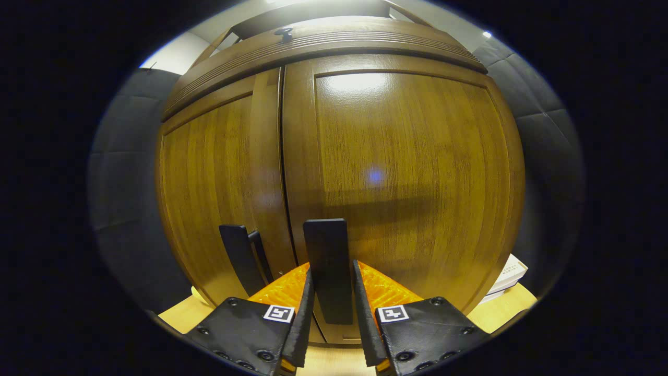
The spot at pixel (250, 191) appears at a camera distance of 0.148m.
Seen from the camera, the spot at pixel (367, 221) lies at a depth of 0.136m.
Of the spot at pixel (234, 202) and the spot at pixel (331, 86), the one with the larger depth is the spot at pixel (234, 202).
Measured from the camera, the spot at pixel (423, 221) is 0.130m away.
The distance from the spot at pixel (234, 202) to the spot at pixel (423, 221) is 0.184m.
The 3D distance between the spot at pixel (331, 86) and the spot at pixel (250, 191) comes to 0.136m.
